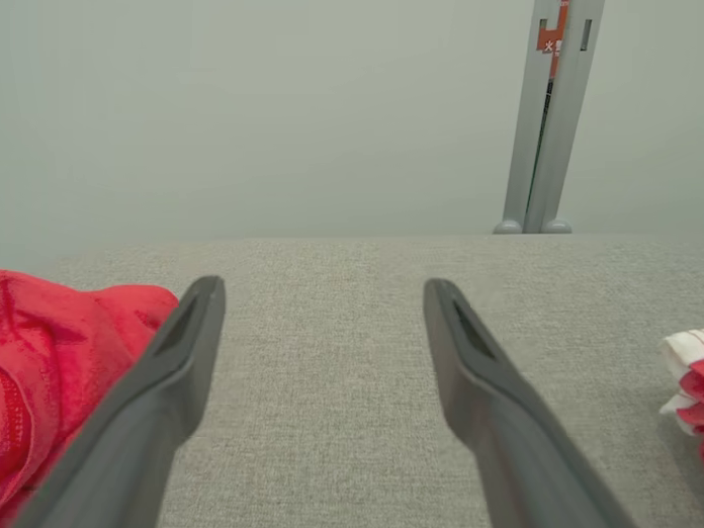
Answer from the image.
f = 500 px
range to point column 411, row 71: 24.5in.
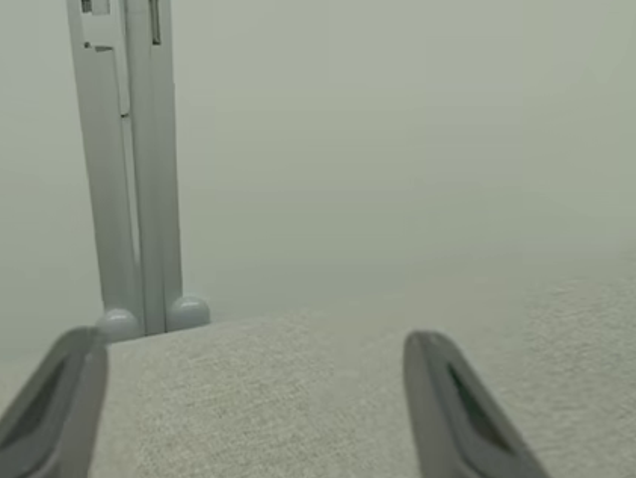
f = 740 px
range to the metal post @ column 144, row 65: 23.2in.
